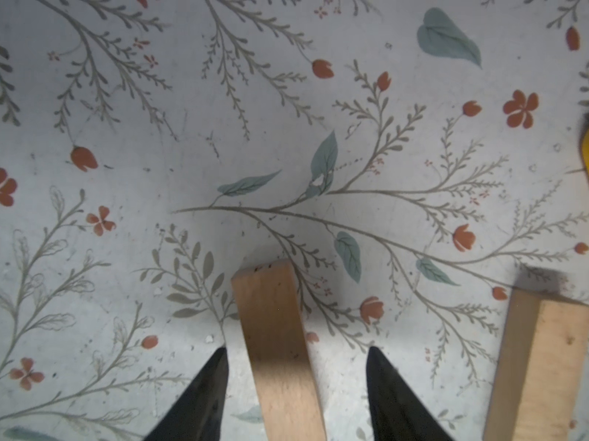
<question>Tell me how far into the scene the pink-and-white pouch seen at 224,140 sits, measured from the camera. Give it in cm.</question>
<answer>I'd need a view that shows the pink-and-white pouch, and this one doesn't.</answer>
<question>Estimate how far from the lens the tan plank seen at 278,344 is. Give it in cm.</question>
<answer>10.3 centimeters</answer>
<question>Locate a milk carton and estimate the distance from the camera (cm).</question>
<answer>I don't see any milk carton in this image.</answer>
